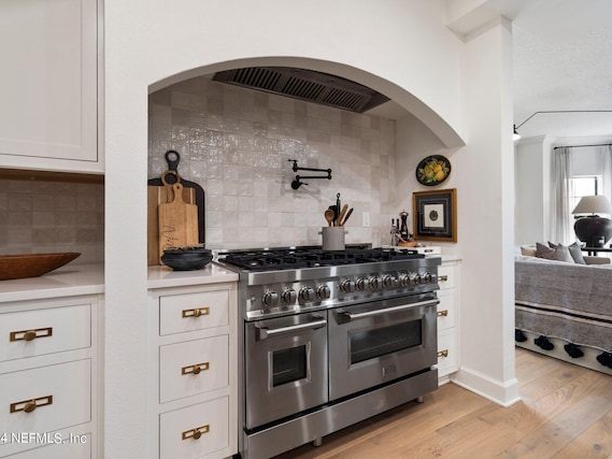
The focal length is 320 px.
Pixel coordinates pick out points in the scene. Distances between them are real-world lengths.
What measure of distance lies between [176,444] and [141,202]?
3.31 ft

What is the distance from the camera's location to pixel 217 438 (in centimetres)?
143

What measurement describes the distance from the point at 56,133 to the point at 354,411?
1826 mm

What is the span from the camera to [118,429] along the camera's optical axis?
47.9 inches

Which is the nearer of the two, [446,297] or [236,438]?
[236,438]

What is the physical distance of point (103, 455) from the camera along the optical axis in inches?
47.5

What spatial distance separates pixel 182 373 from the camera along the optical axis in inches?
53.2

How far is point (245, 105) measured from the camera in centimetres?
220

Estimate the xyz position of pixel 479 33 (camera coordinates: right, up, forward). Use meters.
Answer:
(1.19, 1.34, 2.18)

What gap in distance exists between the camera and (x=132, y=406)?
48.8 inches

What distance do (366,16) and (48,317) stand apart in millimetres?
2101

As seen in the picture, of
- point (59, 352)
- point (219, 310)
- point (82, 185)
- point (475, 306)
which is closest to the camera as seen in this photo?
point (59, 352)

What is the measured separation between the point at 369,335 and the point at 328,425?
1.60 ft

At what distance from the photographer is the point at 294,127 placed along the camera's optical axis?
7.83 ft

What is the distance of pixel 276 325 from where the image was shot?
1463mm

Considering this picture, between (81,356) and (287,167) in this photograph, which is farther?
(287,167)

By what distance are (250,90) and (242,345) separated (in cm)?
166

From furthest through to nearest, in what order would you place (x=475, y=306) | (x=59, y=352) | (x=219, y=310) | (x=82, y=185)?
(x=475, y=306)
(x=82, y=185)
(x=219, y=310)
(x=59, y=352)

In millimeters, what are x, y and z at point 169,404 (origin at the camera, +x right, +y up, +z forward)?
(-558, -718, 1331)

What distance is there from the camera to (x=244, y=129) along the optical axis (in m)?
2.19

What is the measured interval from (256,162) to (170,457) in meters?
1.67

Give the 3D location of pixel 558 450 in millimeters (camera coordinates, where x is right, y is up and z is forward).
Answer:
(1267, -1109, 1587)

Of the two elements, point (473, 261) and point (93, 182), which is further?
point (473, 261)
